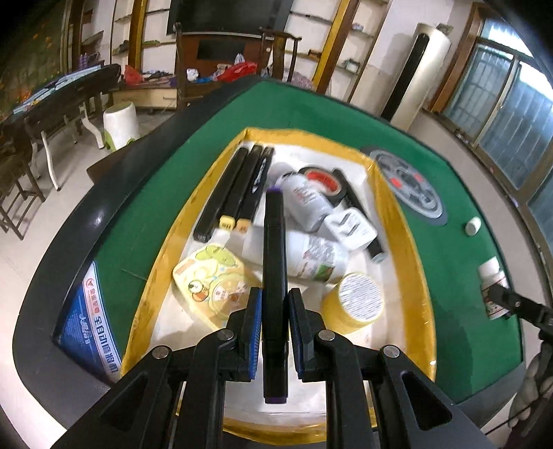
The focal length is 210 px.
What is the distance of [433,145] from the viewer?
1.388m

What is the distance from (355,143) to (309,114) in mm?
131

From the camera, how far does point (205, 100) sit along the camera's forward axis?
0.368 meters

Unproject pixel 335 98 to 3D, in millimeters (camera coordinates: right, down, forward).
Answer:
(224, -496, 617)

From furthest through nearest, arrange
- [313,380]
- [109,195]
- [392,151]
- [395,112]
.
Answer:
1. [395,112]
2. [392,151]
3. [109,195]
4. [313,380]

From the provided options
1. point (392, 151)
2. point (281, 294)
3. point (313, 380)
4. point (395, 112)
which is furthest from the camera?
point (395, 112)

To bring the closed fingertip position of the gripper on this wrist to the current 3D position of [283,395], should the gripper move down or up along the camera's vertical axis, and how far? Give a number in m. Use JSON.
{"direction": "down", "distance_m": 0.039}

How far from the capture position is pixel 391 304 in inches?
6.45

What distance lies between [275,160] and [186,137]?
0.139m

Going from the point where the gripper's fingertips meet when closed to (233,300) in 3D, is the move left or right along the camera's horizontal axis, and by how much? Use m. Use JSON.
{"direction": "left", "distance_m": 0.025}

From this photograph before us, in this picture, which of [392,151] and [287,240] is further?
[392,151]

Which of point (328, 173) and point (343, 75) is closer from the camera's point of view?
point (328, 173)

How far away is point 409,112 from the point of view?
1474 millimetres

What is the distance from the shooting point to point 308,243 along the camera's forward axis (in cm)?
15.2

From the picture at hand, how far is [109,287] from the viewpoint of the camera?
5.10 inches

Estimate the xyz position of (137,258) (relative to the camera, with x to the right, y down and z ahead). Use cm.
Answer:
(-11.3, 1.7, 15.1)

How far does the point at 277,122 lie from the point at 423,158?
49.2cm

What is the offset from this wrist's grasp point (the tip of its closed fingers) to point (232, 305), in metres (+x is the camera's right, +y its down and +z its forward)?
(-0.025, 0.007, -0.005)

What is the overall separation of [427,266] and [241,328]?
0.263 metres

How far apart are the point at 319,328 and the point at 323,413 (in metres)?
0.088

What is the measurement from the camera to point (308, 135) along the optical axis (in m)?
0.249

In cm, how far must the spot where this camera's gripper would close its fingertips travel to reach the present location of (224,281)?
3.2

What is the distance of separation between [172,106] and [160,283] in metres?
2.265

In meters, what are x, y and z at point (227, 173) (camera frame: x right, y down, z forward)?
(-0.047, -0.067, 0.209)

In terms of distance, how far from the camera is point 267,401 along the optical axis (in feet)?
0.260

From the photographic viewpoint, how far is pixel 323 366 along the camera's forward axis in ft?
0.208

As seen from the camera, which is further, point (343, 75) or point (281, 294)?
point (343, 75)
